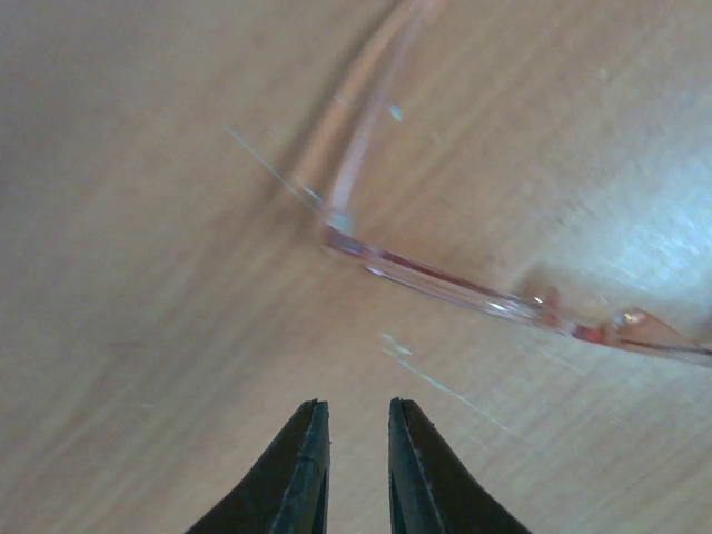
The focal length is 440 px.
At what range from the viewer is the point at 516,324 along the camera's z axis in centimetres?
14.0

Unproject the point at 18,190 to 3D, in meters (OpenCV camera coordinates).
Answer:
(-0.110, -0.026, 0.142)

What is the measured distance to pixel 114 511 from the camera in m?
0.158

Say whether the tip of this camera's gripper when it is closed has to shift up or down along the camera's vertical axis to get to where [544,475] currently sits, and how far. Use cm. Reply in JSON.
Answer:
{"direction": "down", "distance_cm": 3.6}

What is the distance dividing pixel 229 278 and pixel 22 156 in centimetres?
7.8

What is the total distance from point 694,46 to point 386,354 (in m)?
0.129

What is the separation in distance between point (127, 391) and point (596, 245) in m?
0.164

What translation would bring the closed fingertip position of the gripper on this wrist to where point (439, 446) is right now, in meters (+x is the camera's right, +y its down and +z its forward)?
(0.013, -0.006, -0.025)

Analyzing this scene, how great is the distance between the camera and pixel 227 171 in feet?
0.451

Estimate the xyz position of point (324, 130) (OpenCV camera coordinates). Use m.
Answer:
(-0.009, -0.042, 0.134)

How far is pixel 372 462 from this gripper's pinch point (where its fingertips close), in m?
0.064

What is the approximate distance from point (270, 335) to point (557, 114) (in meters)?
0.113

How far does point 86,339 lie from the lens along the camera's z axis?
0.487ft

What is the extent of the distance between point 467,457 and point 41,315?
0.154m

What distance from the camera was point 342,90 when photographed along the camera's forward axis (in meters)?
0.132

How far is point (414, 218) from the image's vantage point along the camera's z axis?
137mm

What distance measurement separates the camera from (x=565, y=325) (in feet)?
0.458

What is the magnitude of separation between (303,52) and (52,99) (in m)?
0.081

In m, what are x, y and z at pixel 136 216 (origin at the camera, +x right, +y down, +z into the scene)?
(-0.070, -0.017, 0.141)

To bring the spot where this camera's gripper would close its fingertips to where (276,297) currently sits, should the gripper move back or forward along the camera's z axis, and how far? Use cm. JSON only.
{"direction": "forward", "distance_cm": 4.8}

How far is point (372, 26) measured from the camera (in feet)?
0.422

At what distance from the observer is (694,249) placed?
0.440 feet
